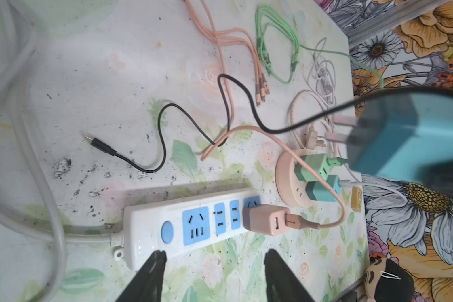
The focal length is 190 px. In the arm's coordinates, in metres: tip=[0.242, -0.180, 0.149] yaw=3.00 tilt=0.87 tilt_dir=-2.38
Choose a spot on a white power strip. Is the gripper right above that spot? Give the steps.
White power strip: pixel (146, 222)
Going straight down, the gripper lands at: (144, 228)
Gap right in the picture ~ 0.001 m
Gap up in the picture ~ 0.005 m
Picture right, in the arm's axes = (cos(yaw), sin(yaw)) = (cos(3.00), sin(3.00)) = (-0.990, 0.141)
Picture up, in the arm's axes = (-sin(yaw), cos(yaw)) = (-0.141, -0.990)
Move = gap right * picture right + gap up * picture up = 0.001 * (-0.990, 0.141) + 0.005 * (-0.141, -0.990) = (-0.002, -0.005) m
Goal = tip + move = (0.242, -0.180) + (-0.002, -0.005) = (0.240, -0.185) m
Length of the move = sqrt((-0.002)**2 + (-0.005)**2) = 0.005 m
Lined up (within 0.02 m)? 0.005 < 0.02, so yes
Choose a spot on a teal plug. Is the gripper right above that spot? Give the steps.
Teal plug: pixel (424, 135)
Going straight down, the gripper lands at: (144, 228)
Gap right in the picture ~ 0.062 m
Gap up in the picture ~ 0.054 m
Picture right, in the arm's axes = (cos(yaw), sin(yaw)) = (cos(3.00), sin(3.00)) = (-0.990, 0.141)
Picture up, in the arm's axes = (-sin(yaw), cos(yaw)) = (-0.141, -0.990)
Move = gap right * picture right + gap up * picture up = 0.062 * (-0.990, 0.141) + 0.054 * (-0.141, -0.990) = (-0.069, -0.045) m
Goal = tip + move = (0.242, -0.180) + (-0.069, -0.045) = (0.173, -0.225) m
Length of the move = sqrt((-0.069)**2 + (-0.045)**2) = 0.082 m
Lined up (within 0.02 m)? 0.082 >= 0.02, so no
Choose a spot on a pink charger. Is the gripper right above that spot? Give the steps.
Pink charger: pixel (264, 219)
Going straight down, the gripper lands at: (144, 228)
Gap right in the picture ~ 0.126 m
Gap up in the picture ~ 0.001 m
Picture right, in the arm's axes = (cos(yaw), sin(yaw)) = (cos(3.00), sin(3.00)) = (-0.990, 0.141)
Picture up, in the arm's axes = (-sin(yaw), cos(yaw)) = (-0.141, -0.990)
Move = gap right * picture right + gap up * picture up = 0.126 * (-0.990, 0.141) + 0.001 * (-0.141, -0.990) = (-0.125, 0.017) m
Goal = tip + move = (0.242, -0.180) + (-0.125, 0.017) = (0.117, -0.163) m
Length of the move = sqrt((-0.125)**2 + 0.017**2) = 0.126 m
Lined up (within 0.02 m)? 0.126 >= 0.02, so no
